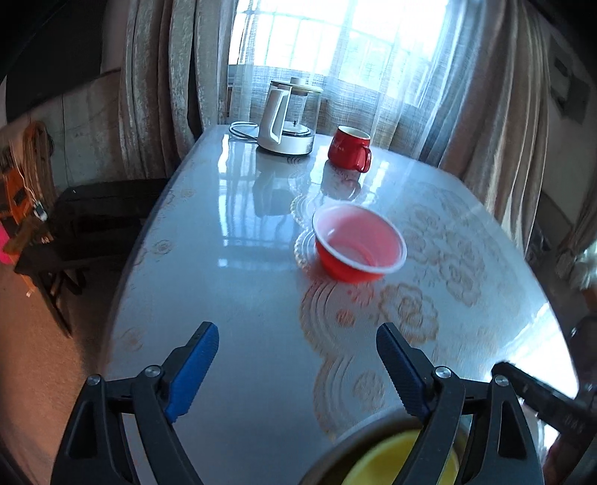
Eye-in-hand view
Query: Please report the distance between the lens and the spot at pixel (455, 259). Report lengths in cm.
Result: I'd say 35.3 centimeters.
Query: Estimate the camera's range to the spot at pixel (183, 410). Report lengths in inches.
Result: Estimated at 2.5 inches.
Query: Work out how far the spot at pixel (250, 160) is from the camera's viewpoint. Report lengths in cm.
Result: 43.4 centimeters or so.
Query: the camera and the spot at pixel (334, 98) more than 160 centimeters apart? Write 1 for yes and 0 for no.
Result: 0
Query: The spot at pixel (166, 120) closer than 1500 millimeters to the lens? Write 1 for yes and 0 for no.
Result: 1
